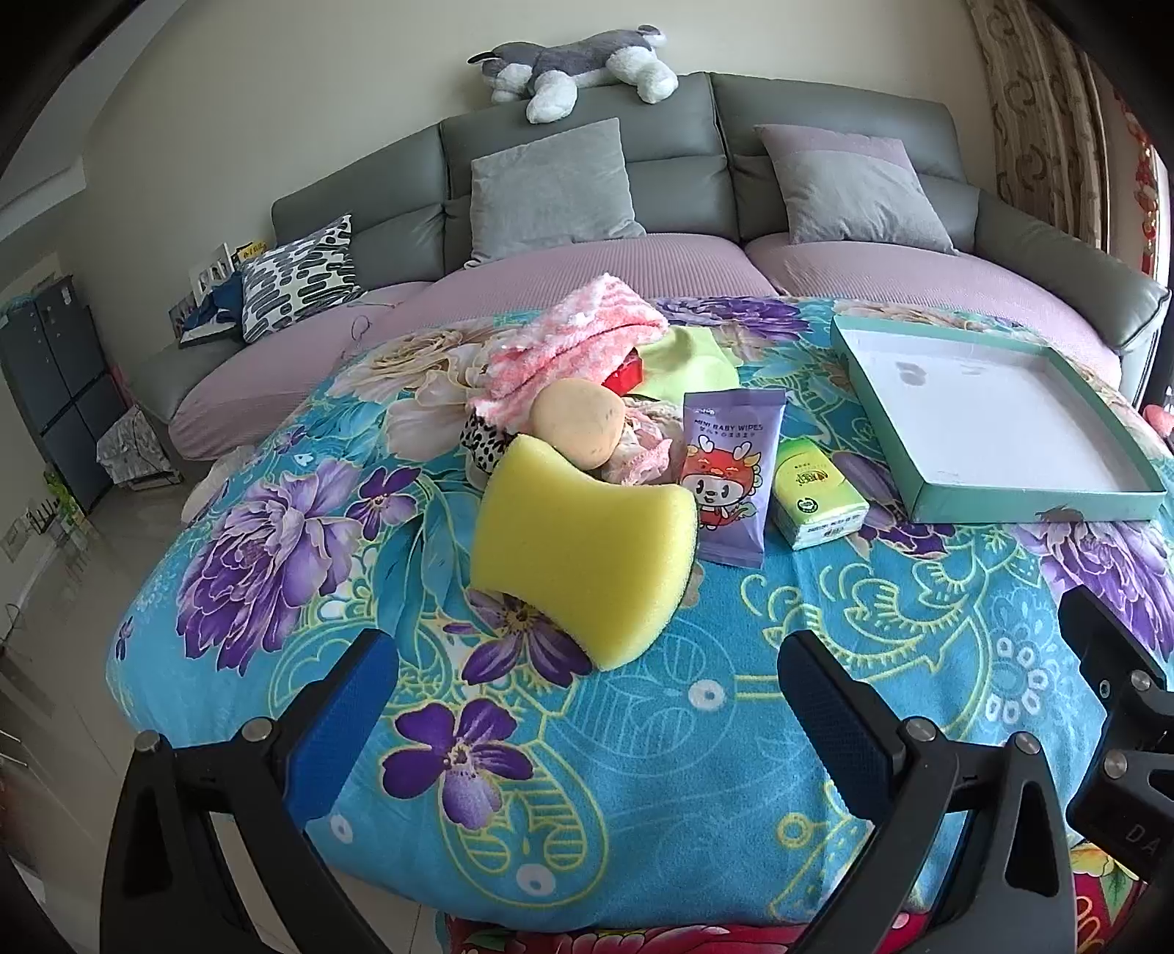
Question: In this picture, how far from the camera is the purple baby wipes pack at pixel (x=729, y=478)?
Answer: Estimated at 22.3 centimetres.

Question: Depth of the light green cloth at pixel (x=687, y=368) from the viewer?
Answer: It's 28.8 centimetres away.

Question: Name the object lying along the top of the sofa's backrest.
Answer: A grey and white stuffed animal

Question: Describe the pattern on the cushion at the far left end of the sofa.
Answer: Black oblong spots on white

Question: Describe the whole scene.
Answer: A table draped in a bright blue floral cover holds a pile of small items, including a yellow sponge, cloths, a purple wipes packet and a green tissue pack, with a shallow open box to the right. Behind it is a grey sofa with pinkish seat covers, cushions and a plush toy. Black gripper jaws with blue pads reach in from the bottom of the view.

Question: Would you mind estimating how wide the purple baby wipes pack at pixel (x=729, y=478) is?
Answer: About 5.0 centimetres across.

